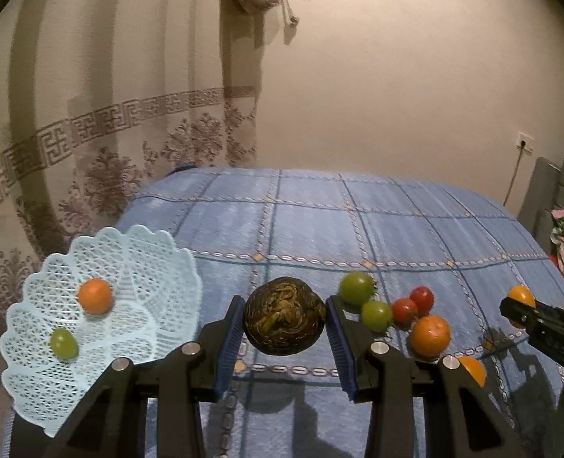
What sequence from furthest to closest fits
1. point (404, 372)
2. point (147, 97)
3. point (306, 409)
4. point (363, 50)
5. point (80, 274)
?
point (363, 50) > point (147, 97) > point (80, 274) > point (306, 409) > point (404, 372)

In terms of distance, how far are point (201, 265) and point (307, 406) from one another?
182 millimetres

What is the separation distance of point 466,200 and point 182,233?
560 millimetres

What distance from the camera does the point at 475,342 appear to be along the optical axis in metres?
0.17

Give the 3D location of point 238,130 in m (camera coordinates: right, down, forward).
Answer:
(-0.192, -0.440, 1.015)

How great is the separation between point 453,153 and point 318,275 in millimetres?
1185

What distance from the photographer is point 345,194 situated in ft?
1.39

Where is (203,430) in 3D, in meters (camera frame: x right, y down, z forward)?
(-0.055, 0.139, 0.119)

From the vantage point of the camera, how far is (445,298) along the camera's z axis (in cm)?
22.6

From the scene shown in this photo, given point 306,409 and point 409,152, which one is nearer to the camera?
point 306,409

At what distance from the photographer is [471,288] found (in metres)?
0.23

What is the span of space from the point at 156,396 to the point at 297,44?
3.831 feet

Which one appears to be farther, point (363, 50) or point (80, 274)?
point (363, 50)

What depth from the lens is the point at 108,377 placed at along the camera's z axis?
52 millimetres

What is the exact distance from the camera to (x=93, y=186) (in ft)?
1.10

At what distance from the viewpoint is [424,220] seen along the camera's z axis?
0.36m

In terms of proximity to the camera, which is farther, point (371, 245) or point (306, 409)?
point (371, 245)

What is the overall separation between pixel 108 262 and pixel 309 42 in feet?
3.58

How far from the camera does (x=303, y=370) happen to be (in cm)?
16.7

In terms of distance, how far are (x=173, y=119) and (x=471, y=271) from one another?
0.66m

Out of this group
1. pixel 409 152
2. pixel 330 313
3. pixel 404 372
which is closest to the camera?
pixel 404 372

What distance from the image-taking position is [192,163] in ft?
1.79

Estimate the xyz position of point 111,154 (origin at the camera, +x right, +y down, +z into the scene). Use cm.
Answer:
(-29.6, -13.5, 33.4)
